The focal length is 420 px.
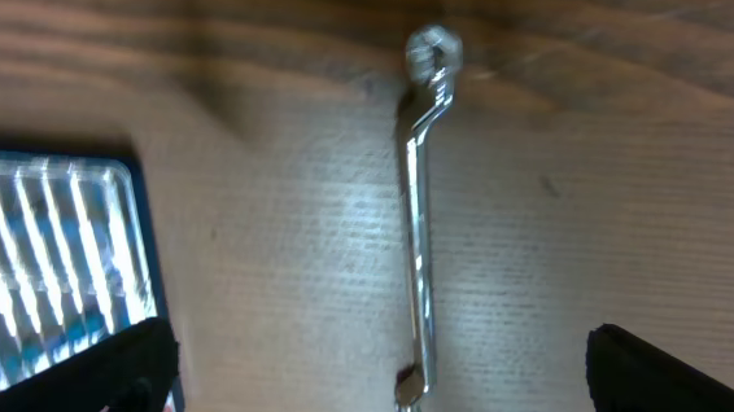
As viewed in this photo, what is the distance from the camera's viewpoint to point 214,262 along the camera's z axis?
0.535 feet

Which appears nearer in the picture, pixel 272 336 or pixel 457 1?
pixel 457 1

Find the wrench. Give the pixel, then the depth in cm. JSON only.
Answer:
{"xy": [418, 222], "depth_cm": 15.1}

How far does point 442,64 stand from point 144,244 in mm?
123

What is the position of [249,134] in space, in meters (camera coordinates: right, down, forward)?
(-0.039, -0.024, 0.140)

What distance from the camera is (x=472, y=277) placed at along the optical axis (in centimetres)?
16.1

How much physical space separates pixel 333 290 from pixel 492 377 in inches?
3.20

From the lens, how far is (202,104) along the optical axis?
0.137 m

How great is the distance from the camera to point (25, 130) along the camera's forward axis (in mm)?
144

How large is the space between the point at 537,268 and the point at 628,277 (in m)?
0.036

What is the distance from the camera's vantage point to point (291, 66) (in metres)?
0.130

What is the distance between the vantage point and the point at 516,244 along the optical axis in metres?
0.154

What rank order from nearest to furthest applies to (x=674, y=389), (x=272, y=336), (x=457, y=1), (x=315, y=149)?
1. (x=674, y=389)
2. (x=457, y=1)
3. (x=315, y=149)
4. (x=272, y=336)

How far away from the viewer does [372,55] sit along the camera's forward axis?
127 mm

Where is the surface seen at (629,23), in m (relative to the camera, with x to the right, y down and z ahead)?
(0.078, -0.054, 0.120)

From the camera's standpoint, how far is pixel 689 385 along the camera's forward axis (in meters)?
0.064

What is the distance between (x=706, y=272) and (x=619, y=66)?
3.60 inches

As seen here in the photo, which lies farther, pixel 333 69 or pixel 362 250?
pixel 362 250
